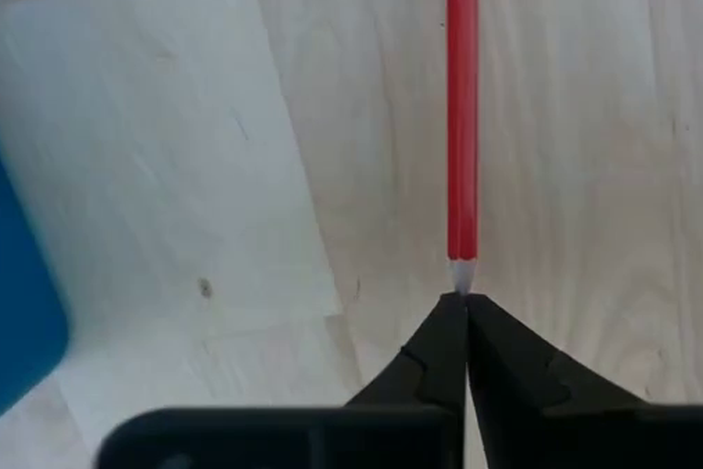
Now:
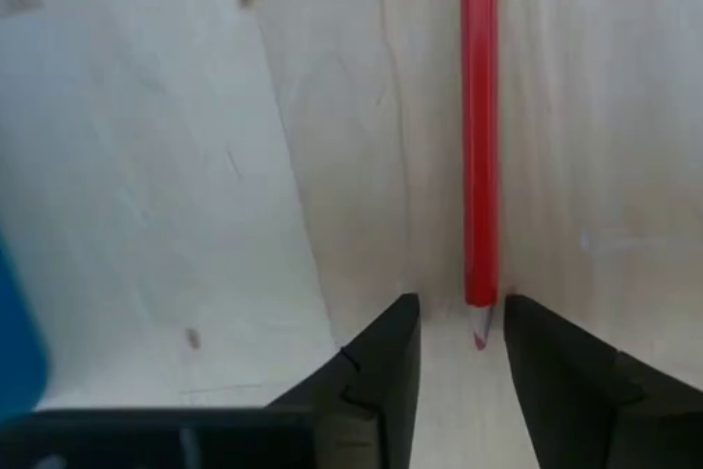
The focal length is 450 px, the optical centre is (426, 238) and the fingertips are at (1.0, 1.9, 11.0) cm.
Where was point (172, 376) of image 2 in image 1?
[189, 326]
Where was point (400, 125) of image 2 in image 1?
[384, 80]
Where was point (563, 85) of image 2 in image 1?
[523, 40]
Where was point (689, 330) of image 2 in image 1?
[648, 250]
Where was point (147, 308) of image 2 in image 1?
[163, 263]
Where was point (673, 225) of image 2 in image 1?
[625, 157]
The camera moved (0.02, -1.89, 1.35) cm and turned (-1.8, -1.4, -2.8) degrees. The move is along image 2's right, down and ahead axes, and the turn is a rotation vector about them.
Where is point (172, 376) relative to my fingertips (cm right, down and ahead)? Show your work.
Same point in image 1: (189, 326)
Lens distortion: small
With the camera's turn undone = (189, 326) rotated by (1.8, 1.4, 2.8) degrees = (200, 299)
Parallax in y = 299 - 376 = -77 px
Pixels from centre = 299 - 238 = 61 px
Depth = (focal length * move down - pixels from centre * move ahead) / parallax = (450 * (-1.89) - 61 * 1.35) / (-77) = (-850.5 - 82.35) / (-77) = -932.85 / (-77) = 12.1 cm
Right of the camera = (x - centre x) * depth / focal length = (172 - 426) * 12.1 / 450 = -6.8 cm
Down from the camera = (y - centre y) * depth / focal length = (376 - 238) * 12.1 / 450 = 3.7 cm
From the fingertips = (right, down, depth) - fingertips = (-6.8, 3.7, 12.1) - (1.0, 1.9, 11.0) = (-7.8, 1.8, 1.1) cm
Between the fingers? no
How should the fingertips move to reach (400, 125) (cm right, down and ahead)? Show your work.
Same point in image 1: (384, 80)
Lens distortion: small
With the camera's turn undone = (384, 80) rotated by (1.8, 1.4, 2.8) degrees = (403, 63)
Parallax in y = 63 - 125 = -62 px
Pixels from centre = 63 - 238 = -175 px
Depth = (focal length * move down - pixels from centre * move ahead) / parallax = (450 * (-1.89) - (-175) * 1.35) / (-62) = (-850.5 - (-236.25)) / (-62) = -614.25 / (-62) = 9.9 cm
Right of the camera = (x - centre x) * depth / focal length = (400 - 426) * 9.9 / 450 = -0.6 cm
Down from the camera = (y - centre y) * depth / focal length = (125 - 238) * 9.9 / 450 = -2.5 cm
From the fingertips = (right, down, depth) - fingertips = (-0.6, -2.5, 9.9) - (1.0, 1.9, 11.0) = (-1.6, -4.4, -1.1) cm
Between the fingers? no
